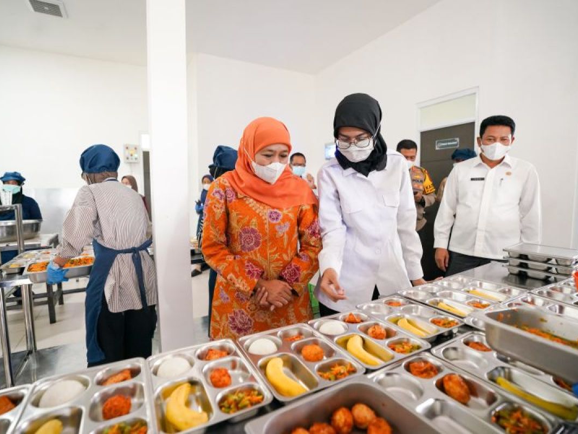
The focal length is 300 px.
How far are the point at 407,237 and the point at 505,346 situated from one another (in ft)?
3.51

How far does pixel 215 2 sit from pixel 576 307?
5104 millimetres

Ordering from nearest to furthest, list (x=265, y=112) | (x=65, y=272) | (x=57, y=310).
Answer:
1. (x=65, y=272)
2. (x=57, y=310)
3. (x=265, y=112)

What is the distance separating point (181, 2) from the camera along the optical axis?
1.73 meters

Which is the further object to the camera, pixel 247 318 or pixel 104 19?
pixel 104 19

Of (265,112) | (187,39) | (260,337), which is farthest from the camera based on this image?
(265,112)

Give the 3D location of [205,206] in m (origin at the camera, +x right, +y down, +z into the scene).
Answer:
(-0.42, -0.05, 1.52)

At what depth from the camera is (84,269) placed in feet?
6.99

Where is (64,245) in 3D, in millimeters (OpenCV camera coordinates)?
(-1456, 184, 1946)

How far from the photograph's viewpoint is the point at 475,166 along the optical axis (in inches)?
98.7

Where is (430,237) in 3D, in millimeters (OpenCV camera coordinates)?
(2030, 298, 4384)

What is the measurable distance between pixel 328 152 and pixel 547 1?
4.19m

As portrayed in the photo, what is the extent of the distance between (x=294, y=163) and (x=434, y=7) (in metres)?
3.06

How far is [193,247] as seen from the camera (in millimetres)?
2971

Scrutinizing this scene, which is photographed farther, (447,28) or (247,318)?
(447,28)

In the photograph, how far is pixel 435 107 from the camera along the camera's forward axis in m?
4.69

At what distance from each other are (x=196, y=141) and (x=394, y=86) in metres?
3.84

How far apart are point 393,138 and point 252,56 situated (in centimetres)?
330

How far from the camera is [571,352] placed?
594 mm

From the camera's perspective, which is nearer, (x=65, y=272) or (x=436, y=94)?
(x=65, y=272)

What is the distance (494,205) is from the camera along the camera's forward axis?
2387 mm

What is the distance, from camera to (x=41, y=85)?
5831mm

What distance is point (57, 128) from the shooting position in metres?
5.99
